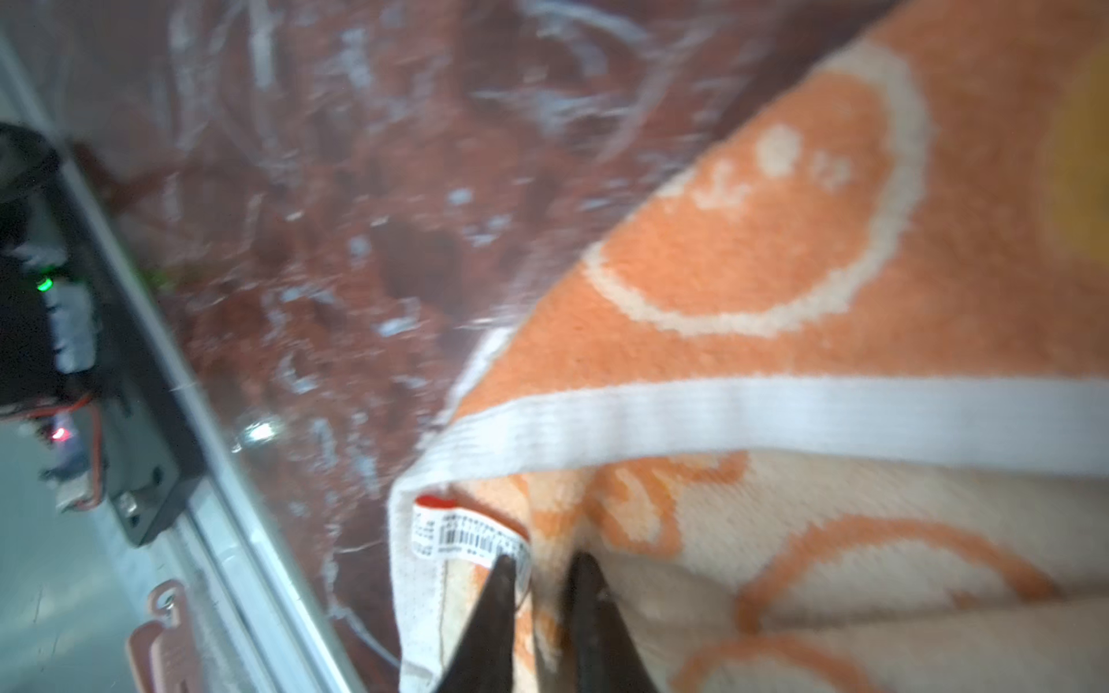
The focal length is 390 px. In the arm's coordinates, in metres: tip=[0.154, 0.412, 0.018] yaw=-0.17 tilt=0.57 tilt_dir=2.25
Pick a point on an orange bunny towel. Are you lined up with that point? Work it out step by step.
Orange bunny towel: at (845, 304)
Going straight down, the gripper lands at: (535, 572)
Error right in the image ≈ 0.058 m
Error up in the image ≈ 0.061 m
Image right, in the arm's axes = (cos(yaw), sin(yaw)) = (cos(-0.17), sin(-0.17)) = (0.986, -0.169)
Image up, in the arm's axes = (-sin(yaw), cos(yaw)) = (0.169, 0.986)
Move = error right × image right + error up × image up = 0.058 × (0.986, -0.169) + 0.061 × (0.169, 0.986) = (0.067, 0.050) m
Goal = tip + move = (0.154, 0.412) + (0.067, 0.050) = (0.221, 0.462) m
Length of the move = √(0.067² + 0.050²) = 0.084 m
Lined up (within 0.02 m)? 0.084 ≥ 0.02, so no
